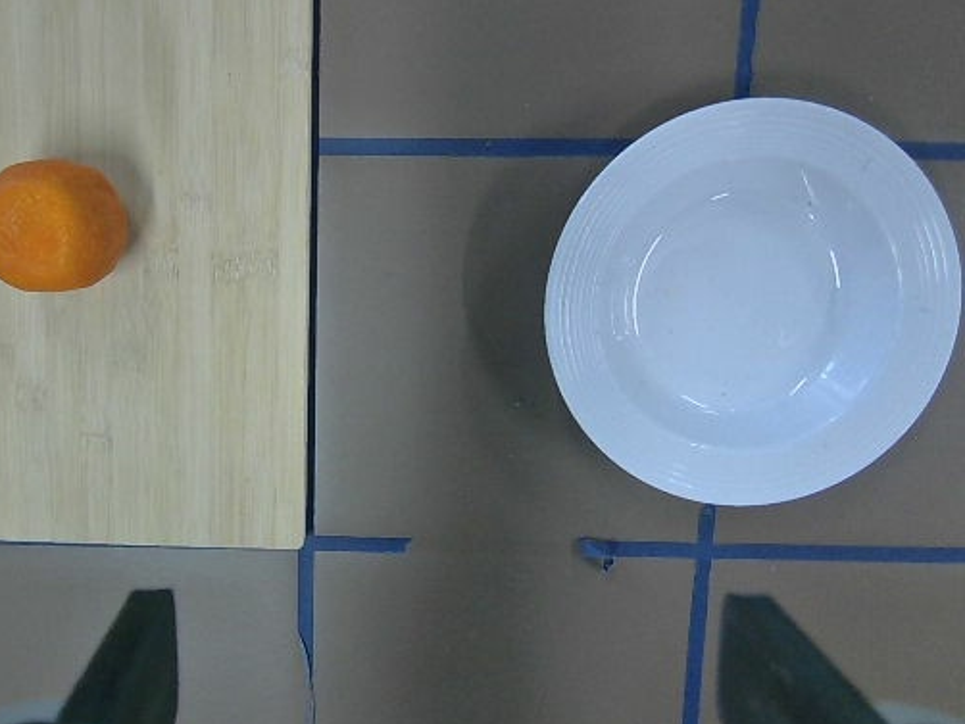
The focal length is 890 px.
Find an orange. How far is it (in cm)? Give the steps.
Pixel: (52, 223)
Edge pixels: (44, 161), (59, 291)
Size in pixels = √((59 - 44)² + (291 - 161)²) = 131 px
Physical size ≈ 6.6 cm
Distance = focal length · physical size / size in pixels = 890 · 6.6 / 131 = 44.8 cm
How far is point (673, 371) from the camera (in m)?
0.51
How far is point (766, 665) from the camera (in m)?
0.13
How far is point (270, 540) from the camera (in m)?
0.53
